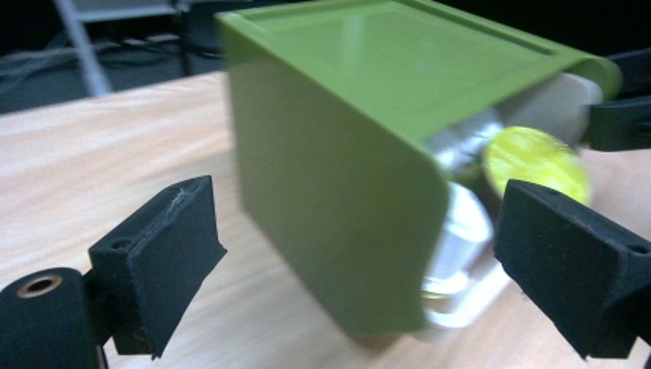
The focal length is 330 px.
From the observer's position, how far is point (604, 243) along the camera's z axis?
6.3 centimetres

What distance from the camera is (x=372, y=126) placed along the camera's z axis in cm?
10.2

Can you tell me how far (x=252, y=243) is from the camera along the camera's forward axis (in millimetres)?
218

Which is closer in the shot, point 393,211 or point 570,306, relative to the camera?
point 570,306

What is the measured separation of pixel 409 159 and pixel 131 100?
0.326 metres

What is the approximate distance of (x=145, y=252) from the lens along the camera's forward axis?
2.39 inches

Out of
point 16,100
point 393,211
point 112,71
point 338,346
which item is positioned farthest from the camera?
point 112,71

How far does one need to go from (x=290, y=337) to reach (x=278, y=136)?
0.107 m

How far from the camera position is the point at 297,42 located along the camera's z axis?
0.513 ft

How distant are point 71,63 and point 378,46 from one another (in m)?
1.977

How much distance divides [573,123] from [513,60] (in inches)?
2.14

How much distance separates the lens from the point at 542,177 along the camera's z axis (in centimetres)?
16.0

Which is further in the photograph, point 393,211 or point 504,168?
point 504,168

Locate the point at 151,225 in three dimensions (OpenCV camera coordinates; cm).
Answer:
(-3.4, 0.8, 6.5)

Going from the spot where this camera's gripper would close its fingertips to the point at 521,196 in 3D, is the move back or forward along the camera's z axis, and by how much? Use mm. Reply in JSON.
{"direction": "back", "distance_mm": 31}

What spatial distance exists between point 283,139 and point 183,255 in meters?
0.085

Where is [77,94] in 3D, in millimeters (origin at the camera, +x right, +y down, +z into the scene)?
(-1060, -386, 1411)

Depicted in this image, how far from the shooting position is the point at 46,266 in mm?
194

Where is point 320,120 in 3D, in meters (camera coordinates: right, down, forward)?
(-0.002, -0.024, 0.122)

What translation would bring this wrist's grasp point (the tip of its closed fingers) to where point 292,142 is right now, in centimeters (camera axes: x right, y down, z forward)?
(-2.4, -2.6, 3.1)

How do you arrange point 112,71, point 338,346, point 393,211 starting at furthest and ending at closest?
1. point 112,71
2. point 338,346
3. point 393,211

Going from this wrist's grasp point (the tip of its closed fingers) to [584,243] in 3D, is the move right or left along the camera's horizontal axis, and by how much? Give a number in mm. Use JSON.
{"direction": "right", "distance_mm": 43}

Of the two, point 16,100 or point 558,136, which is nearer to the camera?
point 558,136

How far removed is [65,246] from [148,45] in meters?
1.910

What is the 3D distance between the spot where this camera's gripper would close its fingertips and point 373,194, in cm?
0.8

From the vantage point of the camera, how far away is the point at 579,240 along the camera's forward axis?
6.8 centimetres

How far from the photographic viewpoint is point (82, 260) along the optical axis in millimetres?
198
